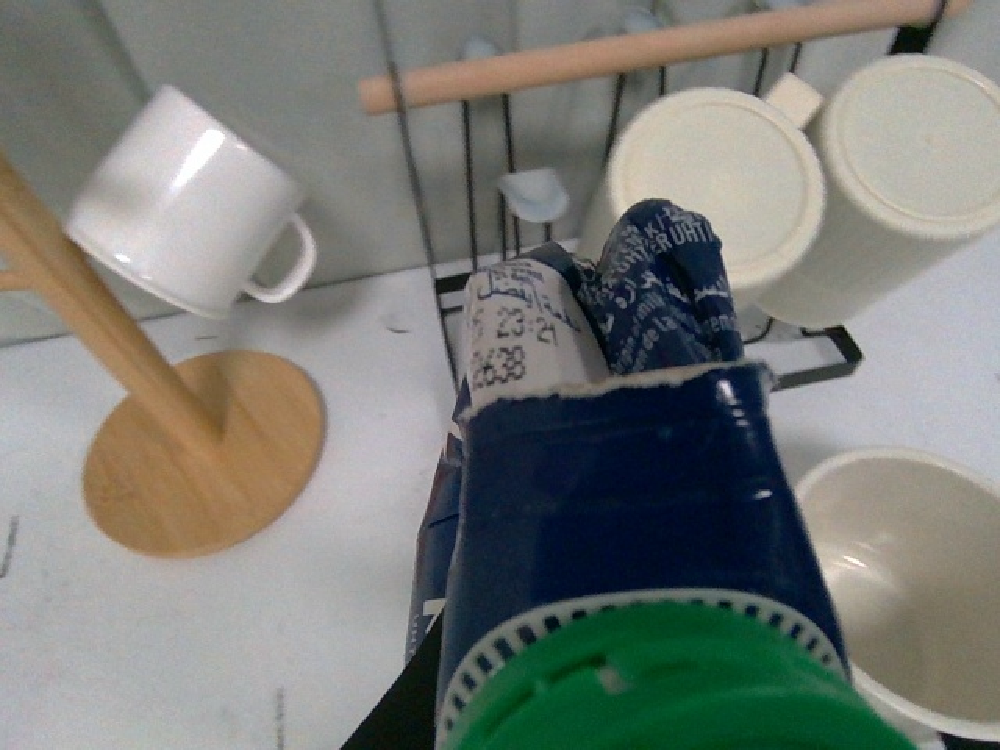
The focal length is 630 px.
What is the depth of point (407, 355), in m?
0.378
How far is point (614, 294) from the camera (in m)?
0.064
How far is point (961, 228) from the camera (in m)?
0.213
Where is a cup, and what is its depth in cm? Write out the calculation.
Position in the image: (182, 210)
Edges: (150, 291), (257, 152)
Size in pixels = √((257 - 150)² + (291 - 152)²) = 175 px
Real size ≈ 6.6 cm
Depth = focal length · real size / size in pixels = 630 · 6.6 / 175 = 23.8 cm
